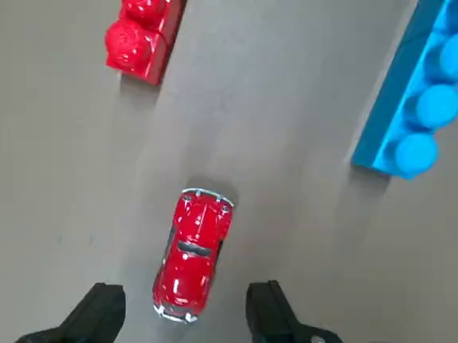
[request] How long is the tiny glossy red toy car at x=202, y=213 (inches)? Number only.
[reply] 4.4
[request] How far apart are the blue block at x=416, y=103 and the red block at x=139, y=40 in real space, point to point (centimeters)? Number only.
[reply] 18.2
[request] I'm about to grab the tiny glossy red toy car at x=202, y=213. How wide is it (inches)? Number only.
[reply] 1.6
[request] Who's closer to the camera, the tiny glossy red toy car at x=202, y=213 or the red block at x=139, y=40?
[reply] red block
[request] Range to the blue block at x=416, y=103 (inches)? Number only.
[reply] 7.7
